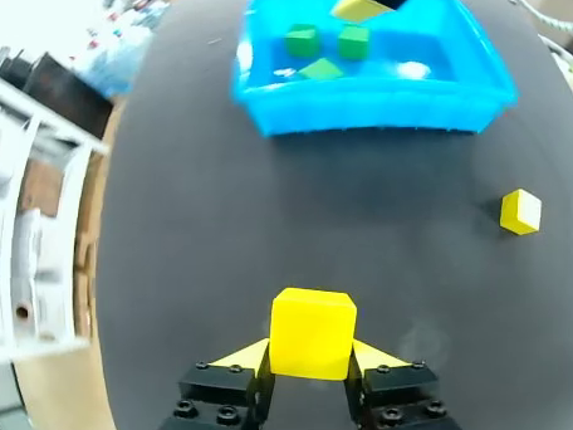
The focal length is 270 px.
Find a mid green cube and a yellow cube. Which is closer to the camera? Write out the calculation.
Mid green cube: at (303, 43), depth ~ 21.5 cm
Yellow cube: at (312, 319), depth ~ 9.8 cm
Comparison: 9.8 < 21.5
Closer to the camera: yellow cube
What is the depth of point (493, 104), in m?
0.158
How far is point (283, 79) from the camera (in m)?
0.236
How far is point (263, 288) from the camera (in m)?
0.219
